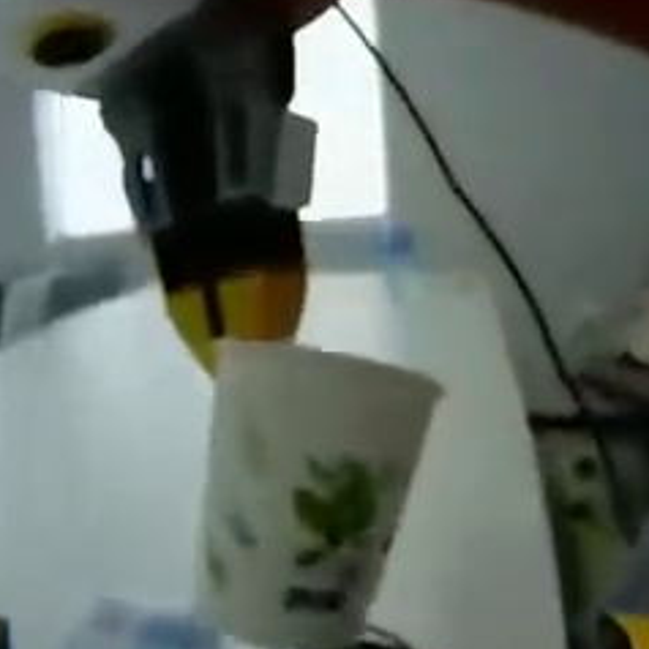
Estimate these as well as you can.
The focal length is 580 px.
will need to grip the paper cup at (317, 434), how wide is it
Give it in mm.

54 millimeters

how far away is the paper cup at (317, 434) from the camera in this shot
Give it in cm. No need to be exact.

15 centimeters

